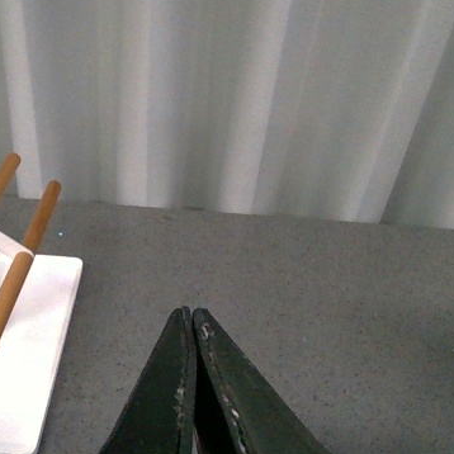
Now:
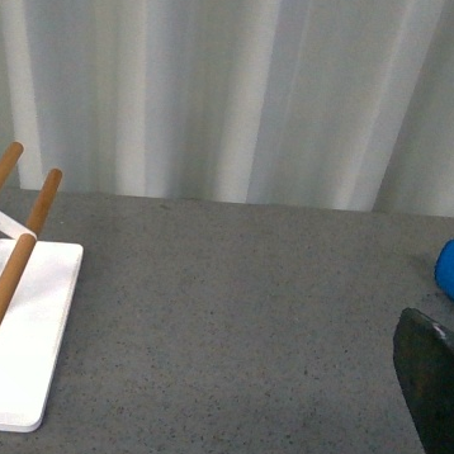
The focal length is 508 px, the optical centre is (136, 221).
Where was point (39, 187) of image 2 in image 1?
[38, 197]
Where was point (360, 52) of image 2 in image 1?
[371, 60]
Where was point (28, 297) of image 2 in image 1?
[25, 315]
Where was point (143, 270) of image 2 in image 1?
[145, 286]
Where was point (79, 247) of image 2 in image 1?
[78, 261]
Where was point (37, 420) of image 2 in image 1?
[33, 450]
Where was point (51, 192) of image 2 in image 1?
[49, 206]
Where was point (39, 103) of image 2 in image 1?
[38, 110]
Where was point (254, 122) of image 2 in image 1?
[260, 131]
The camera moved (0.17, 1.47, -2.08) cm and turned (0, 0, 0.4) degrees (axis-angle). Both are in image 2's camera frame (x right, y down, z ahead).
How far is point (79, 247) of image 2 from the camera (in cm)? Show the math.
Match in image 1: (78, 261)
Lens distortion: small
Without the rotation = (78, 261) rotated by (0, 0, -0.4) degrees = (78, 261)
Disparity in y = 261 - 247 = 14 px
Pixels from centre = 261 - 221 = 40 px
Depth = (focal length * move down - pixels from centre * move ahead) / disparity = (508 * 1.47 - 40 * (-2.08)) / 14 = (746.76 - (-83.2)) / 14 = 829.96 / 14 = 59.3 cm
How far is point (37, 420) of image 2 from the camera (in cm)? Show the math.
Match in image 1: (33, 450)
Lens distortion: small
Without the rotation = (33, 450) rotated by (0, 0, -0.4) degrees = (35, 451)
Disparity in y = 451 - 420 = 31 px
Pixels from centre = 451 - 221 = 230 px
Depth = (focal length * move down - pixels from centre * move ahead) / disparity = (508 * 1.47 - 230 * (-2.08)) / 31 = (746.76 - (-478.4)) / 31 = 1225.16 / 31 = 39.5 cm
